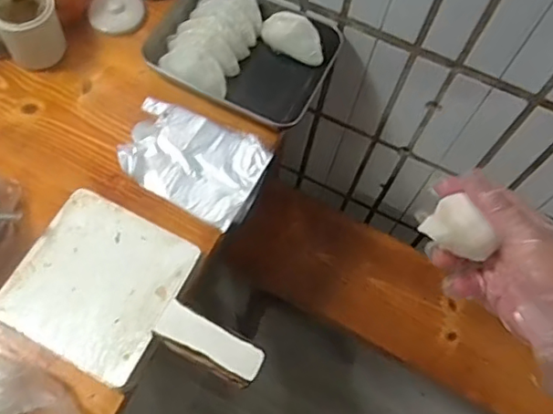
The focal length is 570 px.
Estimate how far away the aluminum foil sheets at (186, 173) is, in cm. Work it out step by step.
Endpoints: (133, 127), (256, 196)
Actual size ≈ 19.3 cm
Size in the image = sqrt((256 - 133)^2 + (196 - 127)^2) = 141 px
Depth = focal length * actual size / size in the image = 570 * 19.3 / 141 = 78.0 cm
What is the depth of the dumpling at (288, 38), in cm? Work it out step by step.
Endpoints: (260, 29), (323, 57)
Actual size ≈ 10.3 cm
Size in the image = sqrt((323 - 260)^2 + (57 - 29)^2) = 69 px
Depth = focal length * actual size / size in the image = 570 * 10.3 / 69 = 85.1 cm
